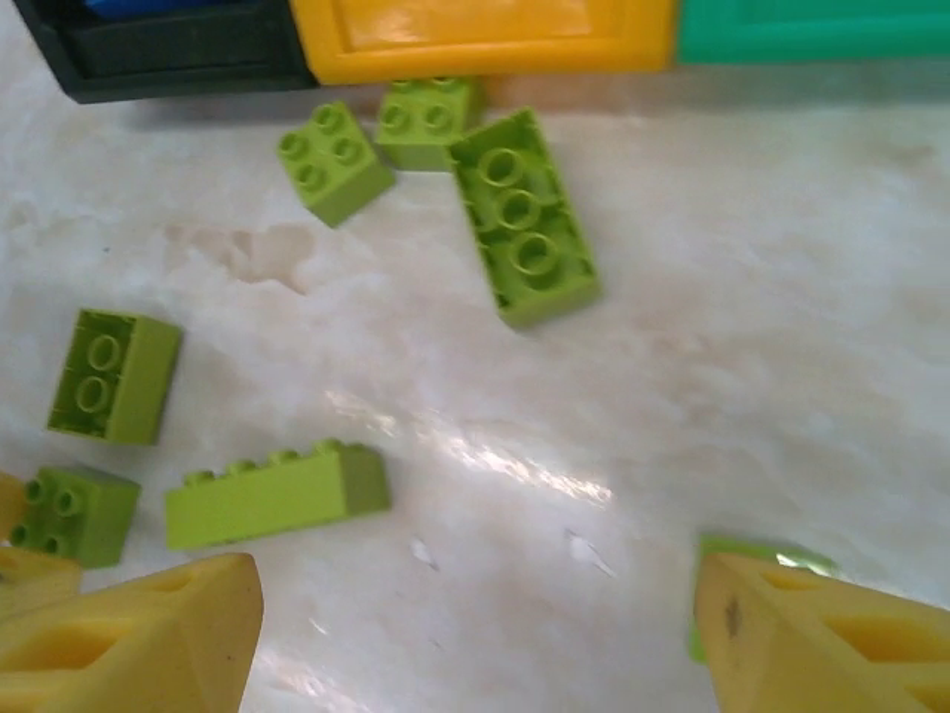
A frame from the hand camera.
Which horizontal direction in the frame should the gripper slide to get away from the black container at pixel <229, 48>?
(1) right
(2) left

(1)

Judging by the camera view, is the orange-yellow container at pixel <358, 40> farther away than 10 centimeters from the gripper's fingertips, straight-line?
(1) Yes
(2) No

(1)

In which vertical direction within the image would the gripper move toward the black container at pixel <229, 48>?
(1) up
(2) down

(1)

